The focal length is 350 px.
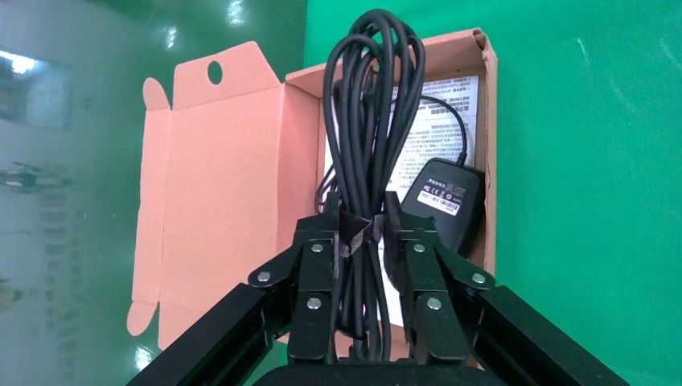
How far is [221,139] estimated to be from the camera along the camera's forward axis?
14.46 inches

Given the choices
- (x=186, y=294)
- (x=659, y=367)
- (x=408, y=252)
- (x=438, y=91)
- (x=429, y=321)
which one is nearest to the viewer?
(x=429, y=321)

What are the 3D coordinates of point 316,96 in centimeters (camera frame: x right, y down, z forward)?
(-2.5, -9.8, 33.8)

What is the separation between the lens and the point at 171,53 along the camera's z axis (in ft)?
1.63

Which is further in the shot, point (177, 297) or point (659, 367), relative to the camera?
point (177, 297)

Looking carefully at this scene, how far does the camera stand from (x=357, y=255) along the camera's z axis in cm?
15.3

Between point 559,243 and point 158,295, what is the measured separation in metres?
0.43

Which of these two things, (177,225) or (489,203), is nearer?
(489,203)

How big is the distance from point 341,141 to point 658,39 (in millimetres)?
205

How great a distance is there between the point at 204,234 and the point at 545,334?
355mm

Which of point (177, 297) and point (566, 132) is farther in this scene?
point (177, 297)

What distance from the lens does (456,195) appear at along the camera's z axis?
0.25 meters

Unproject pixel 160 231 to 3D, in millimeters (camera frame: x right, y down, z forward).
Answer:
(-222, 42, 426)

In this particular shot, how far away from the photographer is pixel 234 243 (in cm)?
35.3

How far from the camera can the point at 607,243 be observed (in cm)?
21.6

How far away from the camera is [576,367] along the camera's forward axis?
3.01 inches

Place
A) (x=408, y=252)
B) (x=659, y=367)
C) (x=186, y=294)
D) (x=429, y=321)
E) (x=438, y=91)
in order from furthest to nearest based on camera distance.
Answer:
(x=186, y=294)
(x=438, y=91)
(x=659, y=367)
(x=408, y=252)
(x=429, y=321)

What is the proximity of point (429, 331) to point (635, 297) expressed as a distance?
19.9 cm

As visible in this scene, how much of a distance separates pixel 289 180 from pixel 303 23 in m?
0.17

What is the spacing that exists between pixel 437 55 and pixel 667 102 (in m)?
0.14

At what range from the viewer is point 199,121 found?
0.39 metres

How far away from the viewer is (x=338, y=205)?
0.512 feet

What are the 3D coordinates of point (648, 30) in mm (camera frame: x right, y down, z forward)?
(183, -99, 207)
